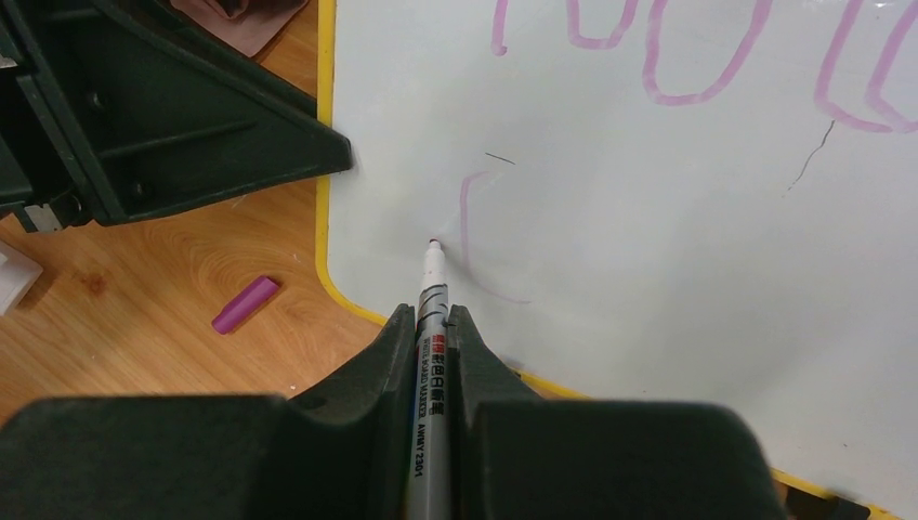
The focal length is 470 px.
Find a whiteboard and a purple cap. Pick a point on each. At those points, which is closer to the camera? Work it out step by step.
Whiteboard: pixel (648, 154), depth ≈ 14.6 cm
Purple cap: pixel (262, 287), depth ≈ 26.6 cm
Depths: 14.6 < 26.6
Answer: whiteboard
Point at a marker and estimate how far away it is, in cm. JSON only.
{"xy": [429, 466], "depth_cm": 8.5}
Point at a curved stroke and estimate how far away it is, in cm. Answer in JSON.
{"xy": [760, 26], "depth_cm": 11.9}
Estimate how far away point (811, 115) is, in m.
0.127
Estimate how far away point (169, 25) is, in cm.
15.2
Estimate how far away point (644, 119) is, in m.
0.141
